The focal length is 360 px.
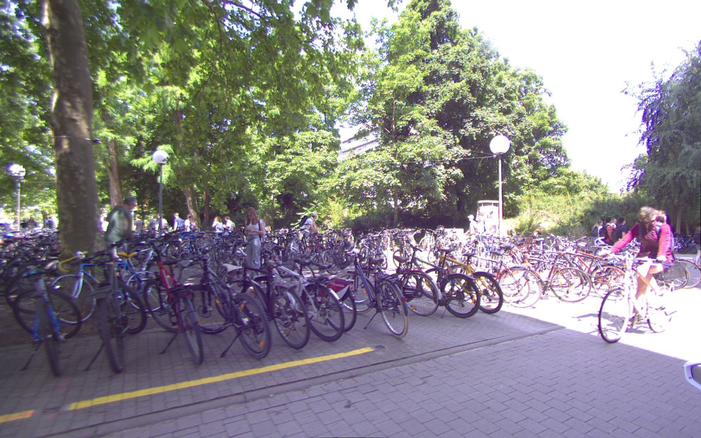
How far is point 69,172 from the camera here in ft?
16.6

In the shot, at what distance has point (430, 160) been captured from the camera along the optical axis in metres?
20.3

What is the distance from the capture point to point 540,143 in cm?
3181

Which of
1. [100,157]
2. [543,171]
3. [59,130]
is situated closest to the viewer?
[59,130]

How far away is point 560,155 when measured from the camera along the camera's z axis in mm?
33284

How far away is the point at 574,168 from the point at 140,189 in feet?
131

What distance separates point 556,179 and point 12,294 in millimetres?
39877

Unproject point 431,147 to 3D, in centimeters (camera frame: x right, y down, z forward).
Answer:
(365, -330, 1670)

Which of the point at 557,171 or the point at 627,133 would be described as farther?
the point at 557,171

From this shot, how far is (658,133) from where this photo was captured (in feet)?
66.4

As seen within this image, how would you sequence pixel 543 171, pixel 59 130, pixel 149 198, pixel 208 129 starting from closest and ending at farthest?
pixel 59 130 → pixel 208 129 → pixel 149 198 → pixel 543 171

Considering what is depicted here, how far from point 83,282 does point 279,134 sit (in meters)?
6.73

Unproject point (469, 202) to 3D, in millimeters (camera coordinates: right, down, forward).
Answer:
(7523, -1172, 23249)

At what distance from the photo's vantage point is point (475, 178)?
73.8ft

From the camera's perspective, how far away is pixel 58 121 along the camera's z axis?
4993 millimetres

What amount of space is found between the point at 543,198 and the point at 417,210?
897 centimetres

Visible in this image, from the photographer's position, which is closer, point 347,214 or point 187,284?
point 187,284

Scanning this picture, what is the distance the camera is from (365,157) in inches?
728

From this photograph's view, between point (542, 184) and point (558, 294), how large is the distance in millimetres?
26609

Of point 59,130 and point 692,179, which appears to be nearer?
point 59,130

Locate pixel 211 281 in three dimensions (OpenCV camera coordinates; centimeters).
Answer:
(-284, 115, 722)

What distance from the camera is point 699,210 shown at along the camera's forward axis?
23922 mm

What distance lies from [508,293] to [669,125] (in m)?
21.1
